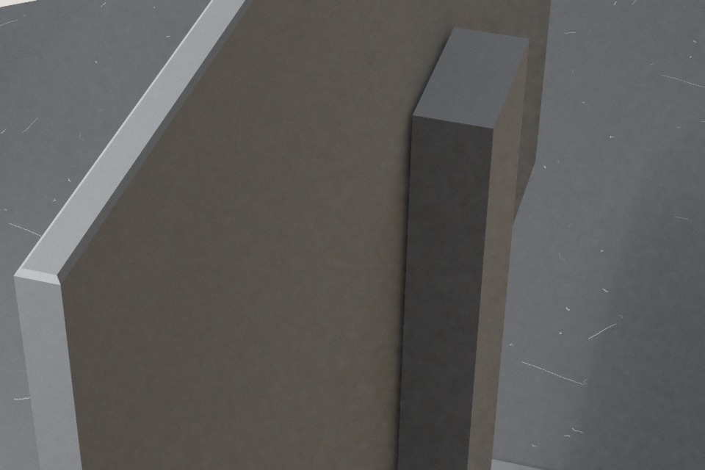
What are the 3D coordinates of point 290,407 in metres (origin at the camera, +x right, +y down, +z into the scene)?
(-0.016, 0.044, 0.431)

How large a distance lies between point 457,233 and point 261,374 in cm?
15.1

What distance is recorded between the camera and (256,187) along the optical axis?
364 millimetres

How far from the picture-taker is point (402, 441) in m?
0.59

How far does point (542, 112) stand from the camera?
102.7cm

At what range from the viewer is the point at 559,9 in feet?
3.70

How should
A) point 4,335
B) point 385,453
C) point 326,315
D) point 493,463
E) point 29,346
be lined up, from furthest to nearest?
1. point 4,335
2. point 493,463
3. point 385,453
4. point 326,315
5. point 29,346

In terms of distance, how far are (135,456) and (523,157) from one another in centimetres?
51.4

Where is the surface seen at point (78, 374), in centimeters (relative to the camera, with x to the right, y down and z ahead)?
(-4.5, 2.3, 27.9)

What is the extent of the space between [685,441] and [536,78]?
7.31 inches

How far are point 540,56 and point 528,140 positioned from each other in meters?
0.04

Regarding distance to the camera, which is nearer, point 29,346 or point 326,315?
point 29,346

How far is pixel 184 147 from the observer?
12.28 inches

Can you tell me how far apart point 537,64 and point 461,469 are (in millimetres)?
263

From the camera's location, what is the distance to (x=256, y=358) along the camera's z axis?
15.34 inches

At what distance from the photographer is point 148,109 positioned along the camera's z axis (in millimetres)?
303

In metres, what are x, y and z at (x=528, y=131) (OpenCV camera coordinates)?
(0.084, -0.049, 0.808)

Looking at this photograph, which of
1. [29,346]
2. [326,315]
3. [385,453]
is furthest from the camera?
[385,453]

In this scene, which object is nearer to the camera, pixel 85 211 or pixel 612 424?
pixel 85 211

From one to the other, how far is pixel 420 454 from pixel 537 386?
0.24m

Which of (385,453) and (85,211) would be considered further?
(385,453)

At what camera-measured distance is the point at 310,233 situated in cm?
41.8

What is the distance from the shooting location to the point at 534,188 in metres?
0.96
